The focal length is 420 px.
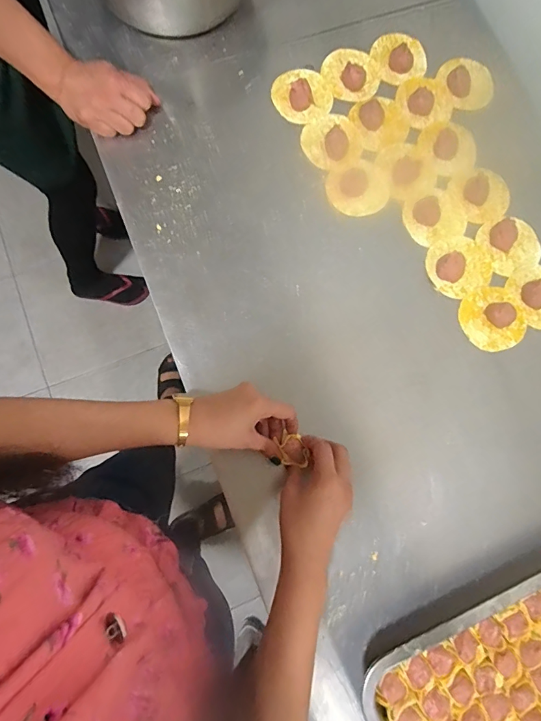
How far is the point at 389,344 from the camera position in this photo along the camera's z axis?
1.708ft

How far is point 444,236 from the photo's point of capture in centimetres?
54.6

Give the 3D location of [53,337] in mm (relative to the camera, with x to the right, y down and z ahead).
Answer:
(-636, -68, 1220)

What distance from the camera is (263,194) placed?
54.8 cm

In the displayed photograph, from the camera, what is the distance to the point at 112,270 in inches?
53.09

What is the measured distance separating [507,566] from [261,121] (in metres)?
0.632

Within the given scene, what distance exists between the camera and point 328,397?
1.656ft

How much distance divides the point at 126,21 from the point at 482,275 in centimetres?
57.5

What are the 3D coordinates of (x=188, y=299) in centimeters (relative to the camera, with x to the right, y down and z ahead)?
(-10.1, -7.6, 51.6)

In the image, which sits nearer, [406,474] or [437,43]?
[406,474]

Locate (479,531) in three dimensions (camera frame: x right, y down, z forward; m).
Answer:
(0.241, 0.196, 0.479)

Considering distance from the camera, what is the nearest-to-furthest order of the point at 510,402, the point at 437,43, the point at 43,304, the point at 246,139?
the point at 510,402, the point at 246,139, the point at 437,43, the point at 43,304

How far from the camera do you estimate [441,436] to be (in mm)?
493

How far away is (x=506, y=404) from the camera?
50.9 cm

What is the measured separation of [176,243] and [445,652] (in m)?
0.542

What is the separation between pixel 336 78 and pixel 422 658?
709 mm

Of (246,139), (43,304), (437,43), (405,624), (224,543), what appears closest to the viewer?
(405,624)

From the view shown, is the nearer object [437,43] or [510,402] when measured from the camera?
[510,402]

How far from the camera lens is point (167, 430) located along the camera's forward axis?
1.315ft

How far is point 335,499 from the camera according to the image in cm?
38.9

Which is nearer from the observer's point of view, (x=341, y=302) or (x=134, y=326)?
(x=341, y=302)

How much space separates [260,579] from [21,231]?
133.6 cm

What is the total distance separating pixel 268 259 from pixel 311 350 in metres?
0.130
